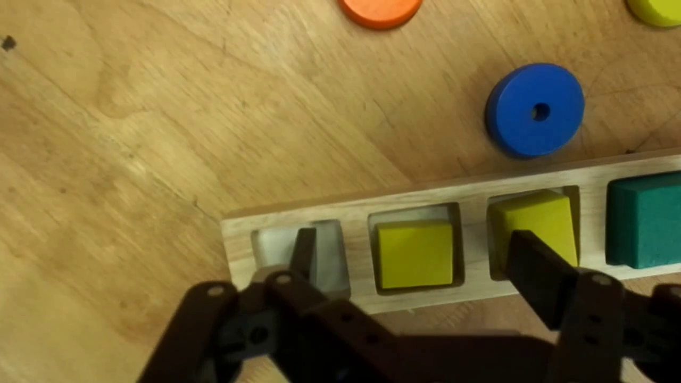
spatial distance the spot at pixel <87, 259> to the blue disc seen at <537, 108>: 21.1 cm
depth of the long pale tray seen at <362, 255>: 16.4 cm
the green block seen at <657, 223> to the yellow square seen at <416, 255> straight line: 8.9 cm
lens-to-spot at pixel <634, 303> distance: 11.5 cm
